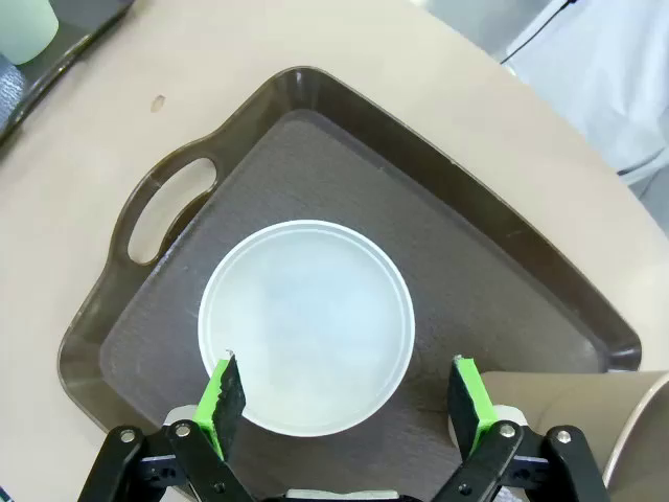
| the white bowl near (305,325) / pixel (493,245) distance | 6.2 inches |
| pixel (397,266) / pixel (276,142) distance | 4.8 inches |
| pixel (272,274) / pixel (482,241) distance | 6.3 inches |
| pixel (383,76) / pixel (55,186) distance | 11.0 inches |
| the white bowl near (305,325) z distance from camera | 8.4 inches |
